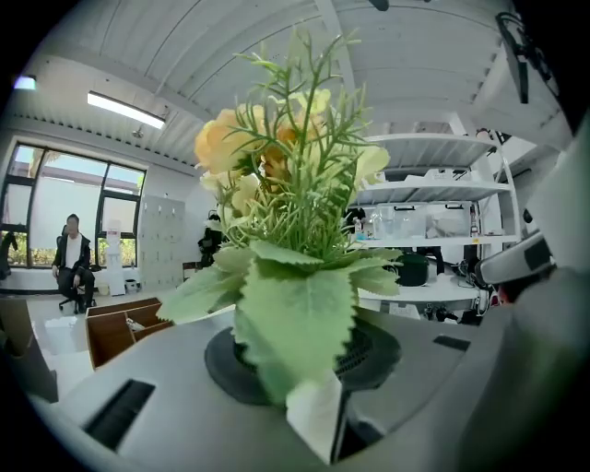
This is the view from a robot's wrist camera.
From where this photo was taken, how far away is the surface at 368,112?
1.30 m
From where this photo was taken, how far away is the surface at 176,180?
2.50 m
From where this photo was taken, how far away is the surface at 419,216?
0.85 m
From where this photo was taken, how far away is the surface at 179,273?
2.27 m
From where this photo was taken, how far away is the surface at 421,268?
0.85 m
